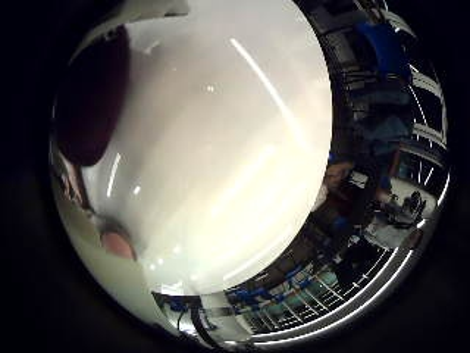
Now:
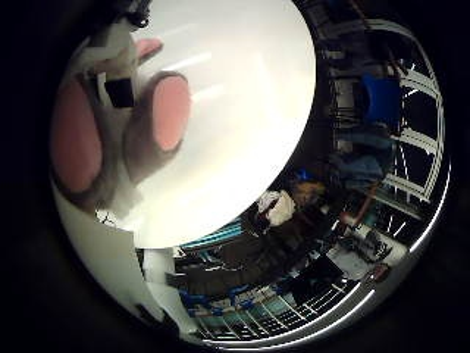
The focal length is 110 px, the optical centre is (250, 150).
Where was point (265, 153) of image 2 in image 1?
[275, 232]
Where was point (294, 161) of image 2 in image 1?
hidden
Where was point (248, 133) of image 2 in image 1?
[242, 234]
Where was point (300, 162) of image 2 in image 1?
hidden
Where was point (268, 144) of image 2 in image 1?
[276, 225]
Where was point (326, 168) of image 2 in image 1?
[348, 132]
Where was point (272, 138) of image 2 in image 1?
[280, 217]
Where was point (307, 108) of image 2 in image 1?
[328, 133]
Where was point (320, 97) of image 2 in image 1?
hidden
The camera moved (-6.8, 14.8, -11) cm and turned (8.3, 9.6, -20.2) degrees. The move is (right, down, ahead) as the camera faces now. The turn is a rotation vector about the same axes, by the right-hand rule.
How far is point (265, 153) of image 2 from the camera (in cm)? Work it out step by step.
Match in image 1: (275, 232)
Lens distortion: too large to triangulate
Estimated depth ≈ 23.9 cm
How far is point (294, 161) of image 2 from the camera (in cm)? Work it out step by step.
Match in image 1: hidden, so can't triangulate
Estimated depth ≈ 143.4 cm
